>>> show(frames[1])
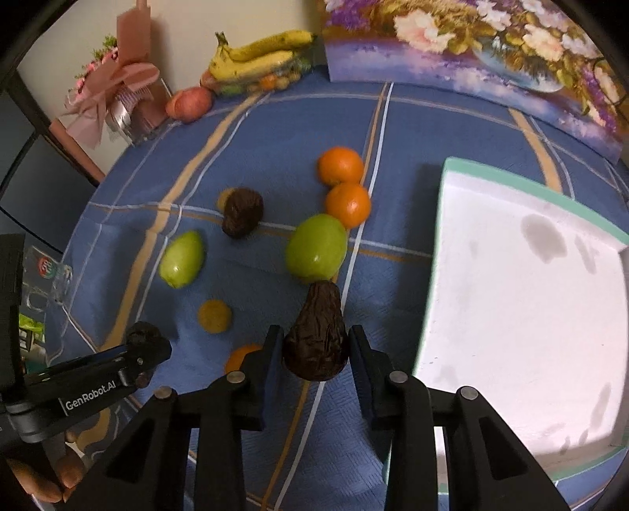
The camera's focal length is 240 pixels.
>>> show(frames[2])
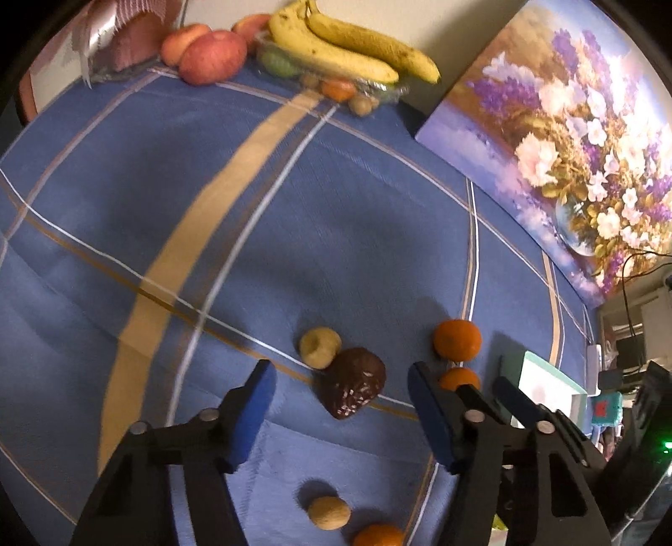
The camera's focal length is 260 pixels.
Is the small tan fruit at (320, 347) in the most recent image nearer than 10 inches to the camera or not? yes
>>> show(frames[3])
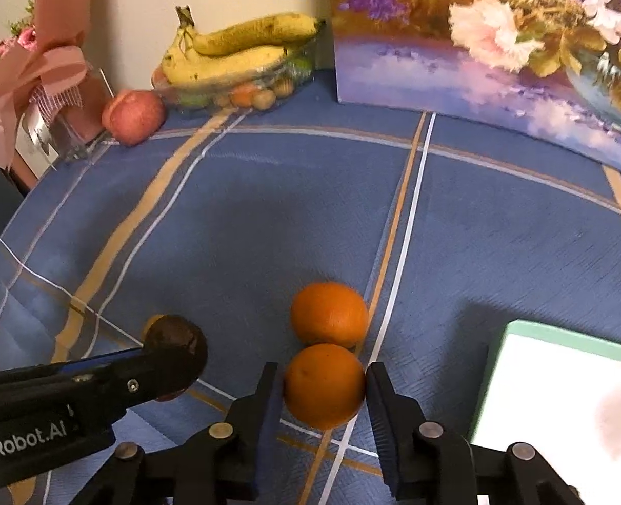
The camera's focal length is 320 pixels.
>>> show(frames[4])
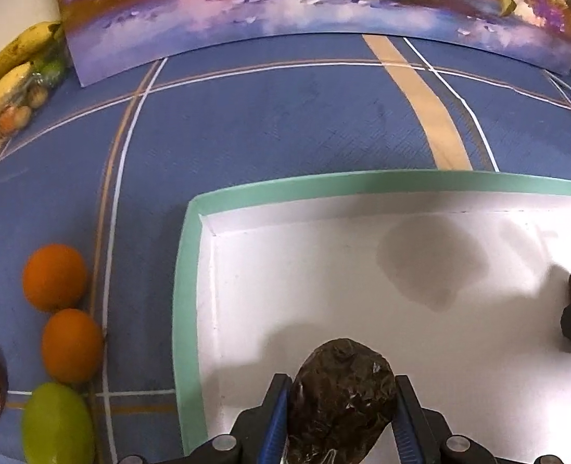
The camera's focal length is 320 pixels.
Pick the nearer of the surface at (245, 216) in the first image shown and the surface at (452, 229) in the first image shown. the surface at (452, 229) in the first image shown
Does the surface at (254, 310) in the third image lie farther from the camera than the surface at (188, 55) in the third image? no
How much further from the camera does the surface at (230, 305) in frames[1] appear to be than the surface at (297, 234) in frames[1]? 1.0 inches
